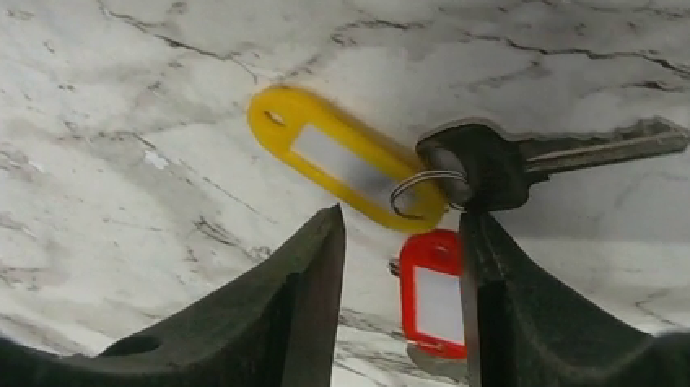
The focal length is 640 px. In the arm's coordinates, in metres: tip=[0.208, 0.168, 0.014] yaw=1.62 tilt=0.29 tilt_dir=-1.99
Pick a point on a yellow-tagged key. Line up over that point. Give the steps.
Yellow-tagged key: at (336, 156)
Where the gripper would land: (403, 215)
Error right in the image: about -0.015 m
Error up in the image: about 0.016 m
Image right, in the arm's axes = (cos(yaw), sin(yaw)) = (cos(1.62), sin(1.62)) = (-0.049, 0.999)
Image up, in the arm's axes = (-sin(yaw), cos(yaw)) = (-0.999, -0.049)
Move = error right * image right + error up * image up = -0.015 * (-0.049, 0.999) + 0.016 * (-0.999, -0.049) = (-0.015, -0.016) m
Goal = tip + move = (0.208, 0.168) + (-0.015, -0.016) = (0.193, 0.152) m
Length of the move = sqrt((-0.015)^2 + (-0.016)^2) = 0.022 m
Lined up before moving (within 0.02 m)? 0.022 >= 0.02, so no
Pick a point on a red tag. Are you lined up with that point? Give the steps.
Red tag: at (433, 304)
Where the gripper would land: (403, 215)
Error right in the image: about 0.007 m
Error up in the image: about -0.031 m
Image right, in the arm's axes = (cos(yaw), sin(yaw)) = (cos(1.62), sin(1.62)) = (-0.049, 0.999)
Image up, in the arm's axes = (-sin(yaw), cos(yaw)) = (-0.999, -0.049)
Move = error right * image right + error up * image up = 0.007 * (-0.049, 0.999) + (-0.031) * (-0.999, -0.049) = (0.031, 0.009) m
Goal = tip + move = (0.208, 0.168) + (0.031, 0.009) = (0.239, 0.177) m
Length of the move = sqrt(0.031^2 + 0.009^2) = 0.032 m
Lined up (within 0.02 m)? 0.032 >= 0.02, so no
